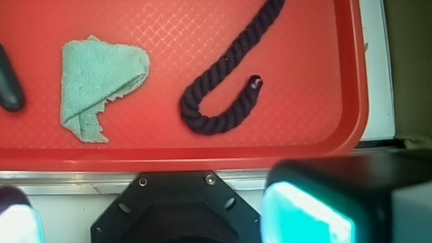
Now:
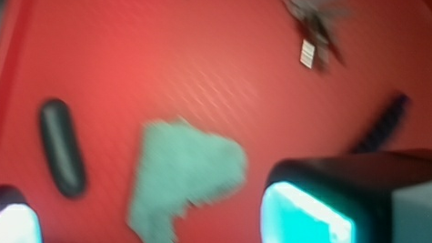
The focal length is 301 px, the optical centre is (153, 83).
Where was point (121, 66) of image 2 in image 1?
[39, 5]
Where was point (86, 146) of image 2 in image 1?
[22, 73]
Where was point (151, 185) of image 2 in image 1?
[75, 92]
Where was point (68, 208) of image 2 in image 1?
[16, 122]
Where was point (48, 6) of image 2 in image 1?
out of view
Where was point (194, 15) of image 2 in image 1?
out of view
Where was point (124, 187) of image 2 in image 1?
[56, 98]
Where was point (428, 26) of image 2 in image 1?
out of view
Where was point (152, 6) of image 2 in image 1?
out of view
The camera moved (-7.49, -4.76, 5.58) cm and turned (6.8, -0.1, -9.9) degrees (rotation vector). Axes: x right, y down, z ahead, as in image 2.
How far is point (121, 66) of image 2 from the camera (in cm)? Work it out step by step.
Match in image 1: (39, 5)
Lens distortion: small
Corrected for the turn = (39, 5) rotated by (-6.8, 0.1, 9.9) degrees = (54, 24)
Parallax in x = 54 - 121 = -67 px
Pixels from centre = 54 - 153 = -99 px
Depth = (focal length · move right - pixels from centre · move ahead) / parallax = (301 · (-7.49) - (-99) · 5.58) / (-67) = (-2254.49 - (-552.42)) / (-67) = -1702.07 / (-67) = 25.4 cm
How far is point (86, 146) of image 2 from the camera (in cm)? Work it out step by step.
Match in image 1: (22, 73)
Lens distortion: small
Corrected for the turn = (22, 73) rotated by (-6.8, 0.1, 9.9) degrees = (23, 86)
Parallax in x = 23 - 86 = -63 px
Pixels from centre = 23 - 153 = -130 px
Depth = (focal length · move right - pixels from centre · move ahead) / parallax = (301 · (-7.49) - (-130) · 5.58) / (-63) = (-2254.49 - (-725.4)) / (-63) = -1529.09 / (-63) = 24.3 cm
